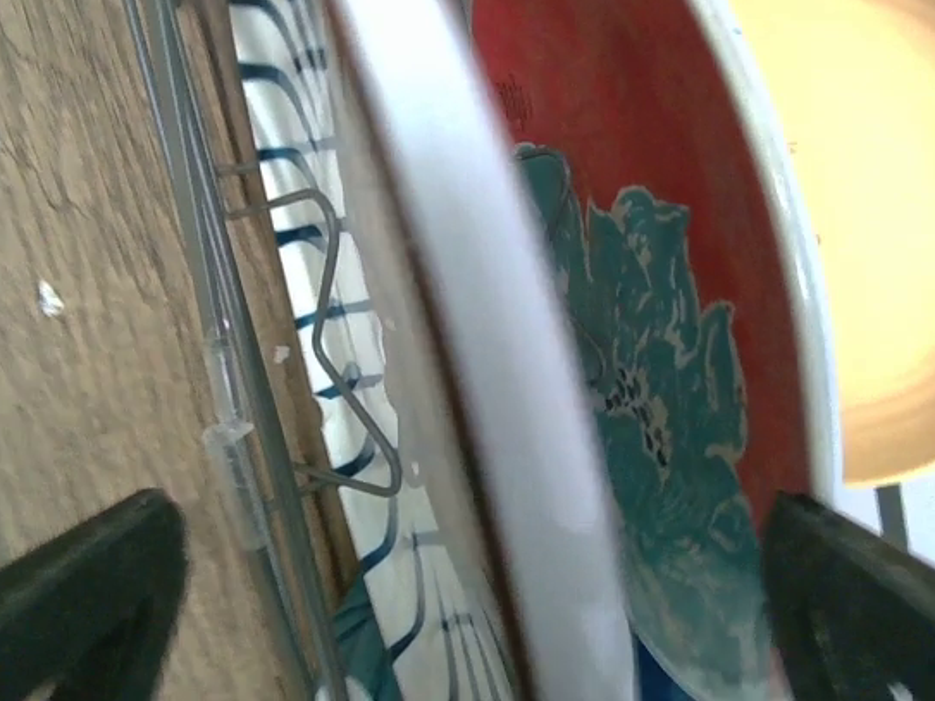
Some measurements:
Question: What lateral offset separates the orange-yellow plate at (880,186) from the gripper's fingertips?
Answer: 5.3 inches to the right

Question: Determine the axial distance between the fingertips and the orange-yellow plate at (880,186).
Answer: 5.6 inches

